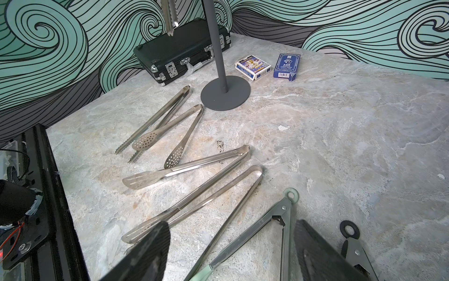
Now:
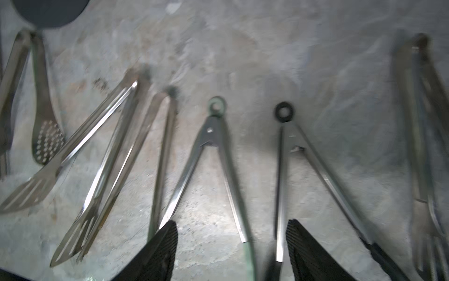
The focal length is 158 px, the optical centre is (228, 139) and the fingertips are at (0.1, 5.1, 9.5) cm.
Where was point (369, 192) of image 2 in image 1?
out of view
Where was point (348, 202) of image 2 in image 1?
out of view
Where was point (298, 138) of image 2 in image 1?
[364, 260]
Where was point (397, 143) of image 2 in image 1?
out of view
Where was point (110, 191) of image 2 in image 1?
[185, 212]
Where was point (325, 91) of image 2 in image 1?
[392, 233]
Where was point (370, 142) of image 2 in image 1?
out of view
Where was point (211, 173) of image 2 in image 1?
[267, 245]
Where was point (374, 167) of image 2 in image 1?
out of view
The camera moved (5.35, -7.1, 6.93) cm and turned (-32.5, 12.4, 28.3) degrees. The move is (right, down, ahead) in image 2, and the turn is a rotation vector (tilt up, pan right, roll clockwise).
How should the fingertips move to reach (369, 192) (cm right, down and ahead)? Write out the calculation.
In image 1: out of view, so can't triangulate
Depth by eye ≈ 18.7 cm
Right of the camera ≈ 16.7 cm
Down from the camera ≈ 5.9 cm
Offset = (right, down, depth) - fingertips = (16.7, 5.9, 18.7) - (0.1, 5.1, 9.5) = (16.6, 0.8, 9.2) cm
Between the fingers? no
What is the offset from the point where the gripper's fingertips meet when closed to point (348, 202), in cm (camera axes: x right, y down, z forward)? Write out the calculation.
In image 1: out of view, so can't triangulate
Depth by eye ≈ 18.8 cm
Right of the camera ≈ 14.3 cm
Down from the camera ≈ 7.0 cm
Offset = (right, down, depth) - fingertips = (14.3, 7.0, 18.8) - (0.1, 5.1, 9.5) = (14.2, 1.9, 9.3) cm
Between the fingers? no
